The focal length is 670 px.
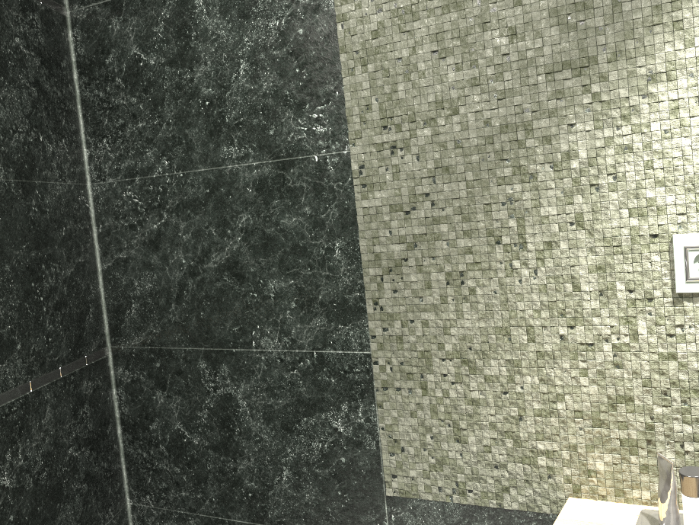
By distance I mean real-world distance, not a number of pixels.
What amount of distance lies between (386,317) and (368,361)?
143 millimetres

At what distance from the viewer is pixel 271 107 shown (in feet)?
6.31

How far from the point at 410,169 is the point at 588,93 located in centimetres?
49

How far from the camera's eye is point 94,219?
238cm

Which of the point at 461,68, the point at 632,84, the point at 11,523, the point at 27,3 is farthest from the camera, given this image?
the point at 27,3

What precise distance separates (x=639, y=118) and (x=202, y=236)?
133cm

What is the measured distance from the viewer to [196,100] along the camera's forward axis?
207 cm

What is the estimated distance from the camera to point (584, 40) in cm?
142

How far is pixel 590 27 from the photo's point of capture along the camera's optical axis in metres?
1.41

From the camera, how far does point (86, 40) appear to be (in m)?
2.30

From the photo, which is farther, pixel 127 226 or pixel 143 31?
pixel 127 226

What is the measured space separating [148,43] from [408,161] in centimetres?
97

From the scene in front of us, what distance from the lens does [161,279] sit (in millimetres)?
2239

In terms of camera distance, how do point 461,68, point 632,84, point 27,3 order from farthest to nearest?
1. point 27,3
2. point 461,68
3. point 632,84

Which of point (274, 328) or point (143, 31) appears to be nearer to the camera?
point (274, 328)

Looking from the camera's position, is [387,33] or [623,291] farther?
[387,33]

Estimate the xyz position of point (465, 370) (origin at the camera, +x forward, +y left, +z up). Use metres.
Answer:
(1.68, -0.30, -0.28)

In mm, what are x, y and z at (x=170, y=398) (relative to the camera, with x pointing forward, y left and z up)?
(2284, 573, -439)

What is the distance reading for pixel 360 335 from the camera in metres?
1.85

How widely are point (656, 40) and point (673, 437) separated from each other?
2.89 ft

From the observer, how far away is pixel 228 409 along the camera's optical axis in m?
2.15

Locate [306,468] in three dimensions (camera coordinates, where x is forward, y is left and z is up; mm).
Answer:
(2010, 122, -604)

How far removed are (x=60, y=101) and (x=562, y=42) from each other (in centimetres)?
159
